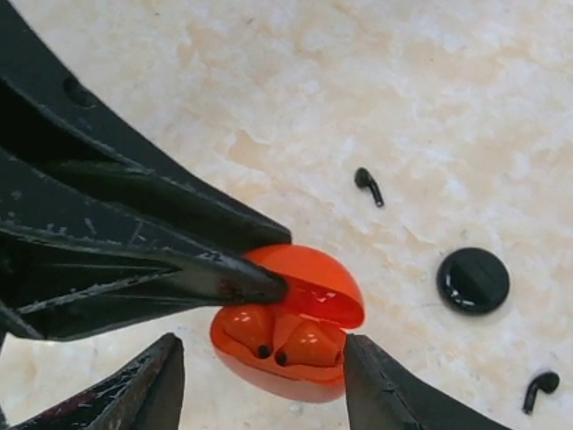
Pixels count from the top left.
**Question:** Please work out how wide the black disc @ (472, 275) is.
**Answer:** Roughly 5 centimeters.

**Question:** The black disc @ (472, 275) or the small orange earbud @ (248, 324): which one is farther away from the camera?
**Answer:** The black disc.

